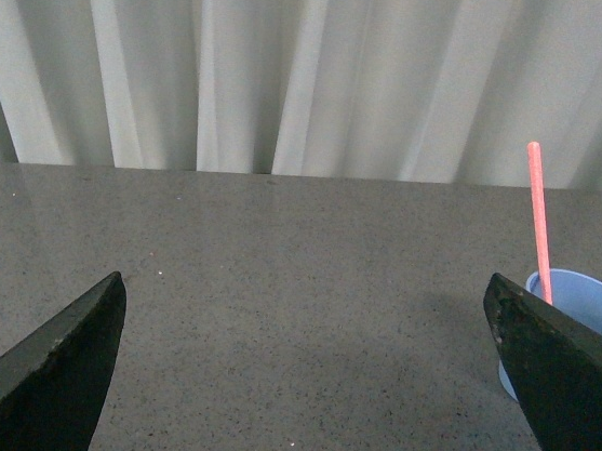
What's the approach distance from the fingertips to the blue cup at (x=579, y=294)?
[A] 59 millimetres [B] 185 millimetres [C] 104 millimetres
B
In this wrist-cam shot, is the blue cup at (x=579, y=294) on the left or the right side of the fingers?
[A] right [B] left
A
